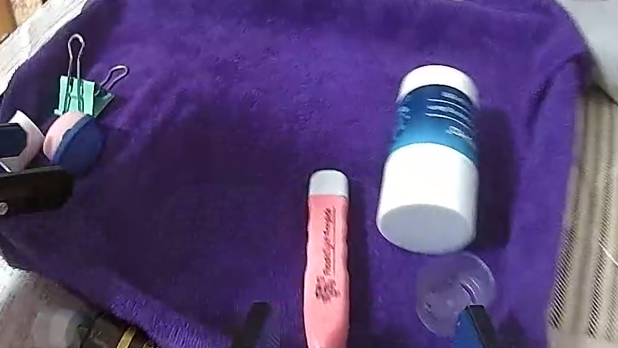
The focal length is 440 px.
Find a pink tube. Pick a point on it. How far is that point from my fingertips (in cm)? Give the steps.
Where the fingertips would meet: pixel (372, 324), depth ~ 12.9 cm
Pink tube: pixel (329, 282), depth ~ 15.6 cm
Forward = object depth - fingertip depth = 15.6 - 12.9 = 2.7 cm
Right of the fingertips ~ -1.5 cm
Down from the fingertips ~ -0.8 cm
Straight-line distance = sqrt(forward**2 + right**2 + down**2) = sqrt(2.7**2 + (-1.5)**2 + (-0.8)**2) = 3.2 cm
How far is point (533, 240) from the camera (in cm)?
14.5
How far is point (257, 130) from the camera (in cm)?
21.5
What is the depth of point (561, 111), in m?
0.176
